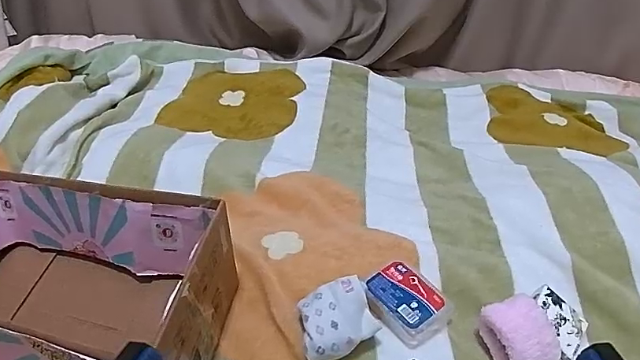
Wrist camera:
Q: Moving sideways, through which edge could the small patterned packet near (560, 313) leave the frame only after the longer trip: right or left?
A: left
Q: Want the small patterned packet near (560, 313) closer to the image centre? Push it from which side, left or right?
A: right
